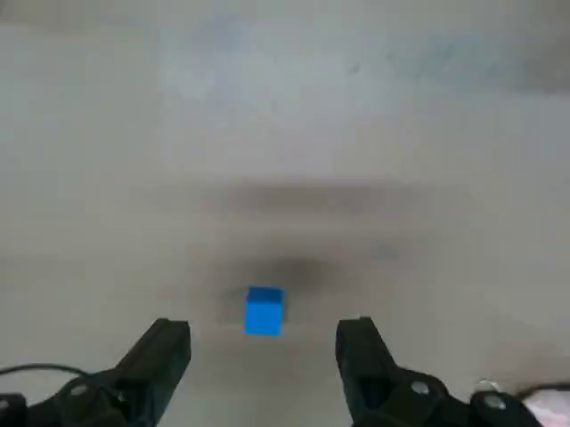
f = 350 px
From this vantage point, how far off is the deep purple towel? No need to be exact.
not in frame
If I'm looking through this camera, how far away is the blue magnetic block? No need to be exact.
around 333 millimeters
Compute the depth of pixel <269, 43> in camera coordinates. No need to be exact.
around 311 millimeters
